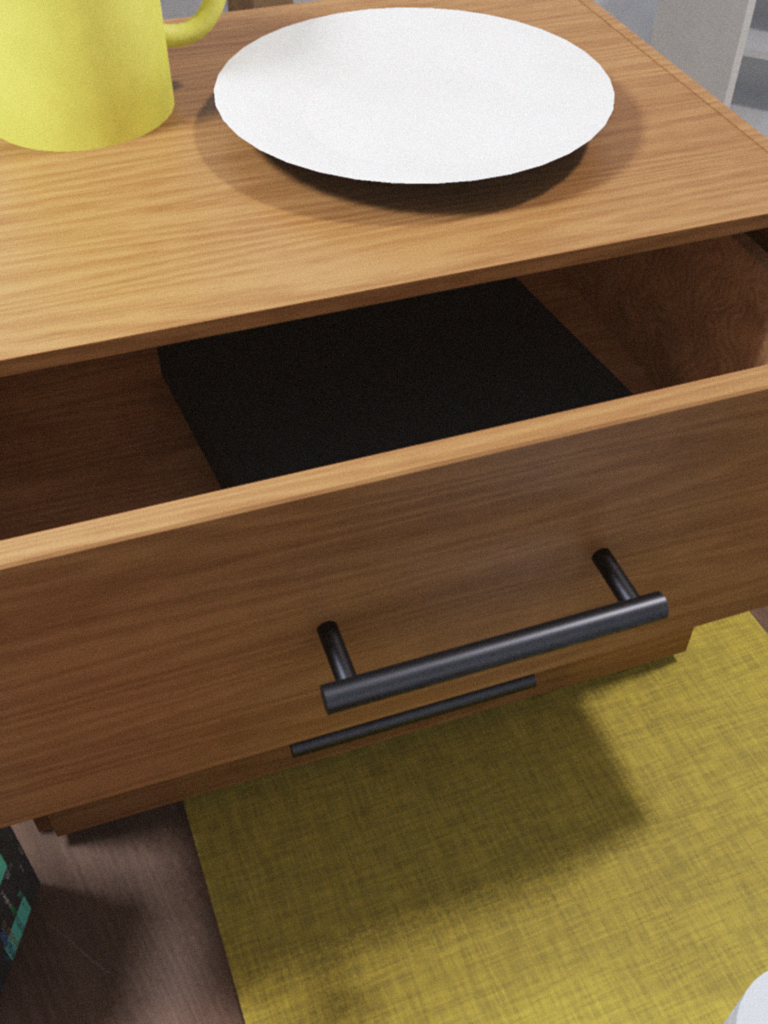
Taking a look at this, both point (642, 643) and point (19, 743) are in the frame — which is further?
point (642, 643)

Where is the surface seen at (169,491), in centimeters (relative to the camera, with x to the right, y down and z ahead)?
(-10.9, -1.0, 53.4)

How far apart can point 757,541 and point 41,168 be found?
1.153 feet

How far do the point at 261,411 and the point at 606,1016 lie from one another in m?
0.34

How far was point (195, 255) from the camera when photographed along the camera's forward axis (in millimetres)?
415

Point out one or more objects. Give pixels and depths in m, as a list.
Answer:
- plate (414, 95): 0.507 m

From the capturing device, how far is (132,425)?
0.57 meters

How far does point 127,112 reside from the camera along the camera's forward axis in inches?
18.63

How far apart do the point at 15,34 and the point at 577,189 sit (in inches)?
9.68

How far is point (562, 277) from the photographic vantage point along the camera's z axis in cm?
67.1

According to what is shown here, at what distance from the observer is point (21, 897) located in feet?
1.76

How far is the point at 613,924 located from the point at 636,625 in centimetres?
23.3

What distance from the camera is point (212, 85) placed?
523mm

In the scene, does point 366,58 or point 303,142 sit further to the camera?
point 366,58

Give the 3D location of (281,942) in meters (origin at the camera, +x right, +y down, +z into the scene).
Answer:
(-0.053, 0.221, 0.537)

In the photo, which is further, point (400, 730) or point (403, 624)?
point (400, 730)

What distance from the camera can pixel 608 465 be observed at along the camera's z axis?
0.38m

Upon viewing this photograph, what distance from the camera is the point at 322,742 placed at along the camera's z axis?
0.52 metres
